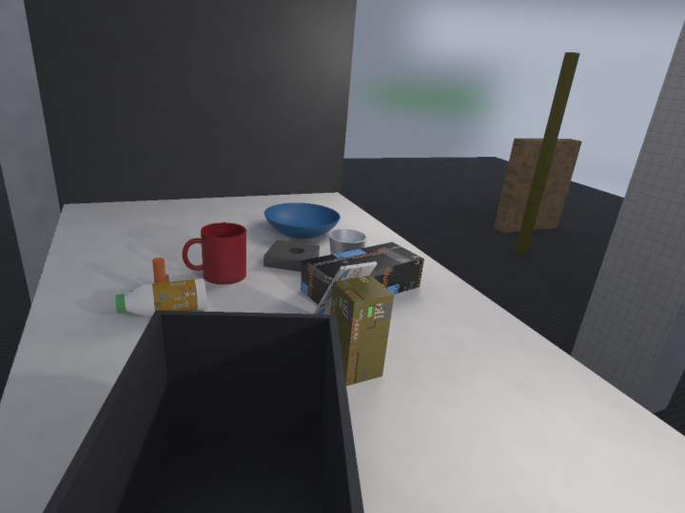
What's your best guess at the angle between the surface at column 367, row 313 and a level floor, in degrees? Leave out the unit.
90
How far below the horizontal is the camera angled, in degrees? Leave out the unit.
24
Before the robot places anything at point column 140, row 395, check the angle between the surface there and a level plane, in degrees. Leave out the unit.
90
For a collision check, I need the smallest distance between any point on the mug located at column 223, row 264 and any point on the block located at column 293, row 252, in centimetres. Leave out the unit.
4.4
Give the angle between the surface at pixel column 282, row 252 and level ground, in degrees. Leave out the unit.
0
